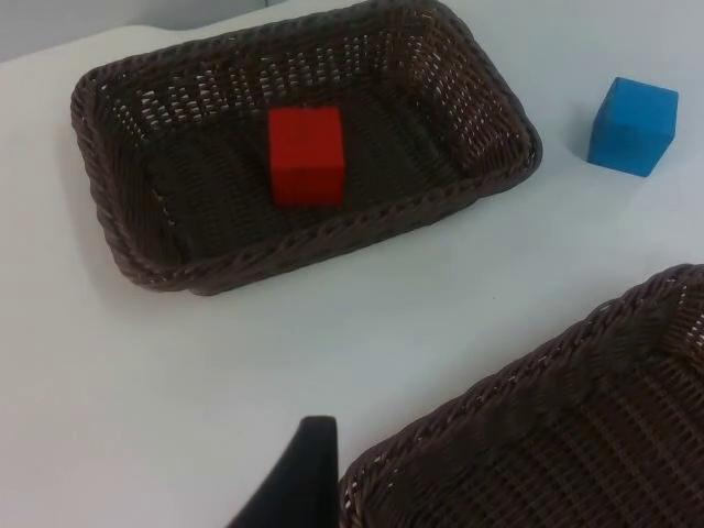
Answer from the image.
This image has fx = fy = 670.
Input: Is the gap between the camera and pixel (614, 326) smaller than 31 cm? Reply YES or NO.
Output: NO
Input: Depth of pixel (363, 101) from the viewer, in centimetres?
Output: 55
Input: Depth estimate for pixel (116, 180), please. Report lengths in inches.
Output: 17
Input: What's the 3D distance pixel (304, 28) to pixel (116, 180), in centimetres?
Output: 19
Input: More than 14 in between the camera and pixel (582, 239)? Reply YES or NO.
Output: YES
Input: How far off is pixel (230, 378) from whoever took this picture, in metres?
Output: 0.44
